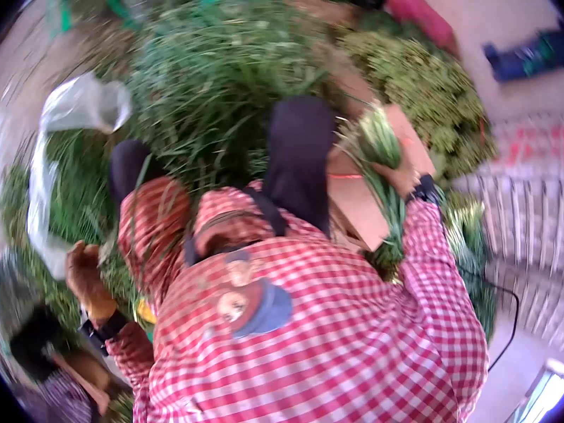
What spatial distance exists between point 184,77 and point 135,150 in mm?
213

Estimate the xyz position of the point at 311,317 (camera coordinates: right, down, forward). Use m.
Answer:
(0.025, 0.090, 0.168)

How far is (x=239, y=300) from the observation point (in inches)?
7.74

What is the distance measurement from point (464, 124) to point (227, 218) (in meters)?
1.047

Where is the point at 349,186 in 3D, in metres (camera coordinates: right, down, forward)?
(0.175, -0.064, 0.544)

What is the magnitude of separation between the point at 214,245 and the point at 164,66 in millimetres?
469

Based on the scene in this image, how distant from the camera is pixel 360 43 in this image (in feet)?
2.143

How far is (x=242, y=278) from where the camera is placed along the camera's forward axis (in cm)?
22.3

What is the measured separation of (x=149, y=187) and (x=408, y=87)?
0.945 m

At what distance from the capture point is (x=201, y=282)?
221 millimetres

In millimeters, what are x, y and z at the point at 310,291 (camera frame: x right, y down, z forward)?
(26, 76, 197)

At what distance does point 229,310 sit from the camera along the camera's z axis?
0.618 feet

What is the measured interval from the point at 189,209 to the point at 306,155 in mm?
253

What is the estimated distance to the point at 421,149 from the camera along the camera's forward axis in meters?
0.579

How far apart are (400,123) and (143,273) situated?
76.2 centimetres

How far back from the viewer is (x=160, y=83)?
1.352 ft

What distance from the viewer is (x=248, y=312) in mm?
183

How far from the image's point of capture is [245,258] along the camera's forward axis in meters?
0.241

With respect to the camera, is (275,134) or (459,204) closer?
(275,134)
